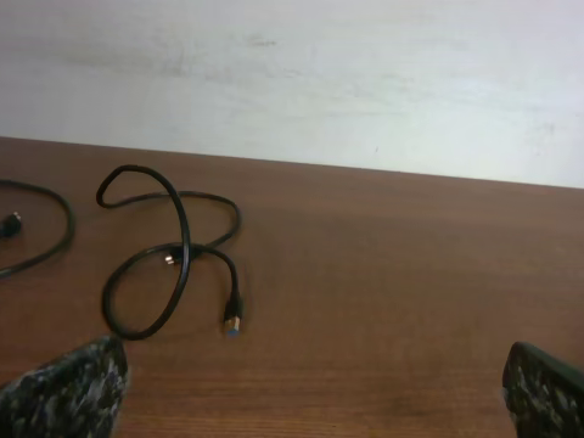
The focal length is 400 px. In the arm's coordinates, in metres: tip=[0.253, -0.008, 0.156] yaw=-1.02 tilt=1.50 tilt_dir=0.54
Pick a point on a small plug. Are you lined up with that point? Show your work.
Small plug: pixel (10, 225)
Where the gripper would land if it went straight down: below the picture
Gap right in the picture ≈ -0.297 m
Gap up in the picture ≈ 0.266 m
Picture right, in the arm's axes = (cos(yaw), sin(yaw)) = (cos(-1.02), sin(-1.02)) = (0.523, -0.852)
Picture up, in the arm's axes = (-sin(yaw), cos(yaw)) = (0.852, 0.523)
Move = gap right * picture right + gap up * picture up = -0.297 * (0.523, -0.852) + 0.266 * (0.852, 0.523) = (0.071, 0.392) m
Goal = tip + move = (0.253, -0.008) + (0.071, 0.392) = (0.324, 0.384) m
Length of the move = sqrt(0.071^2 + 0.392^2) = 0.398 m
Lined up (within 0.02 m)? 0.398 >= 0.02, so no
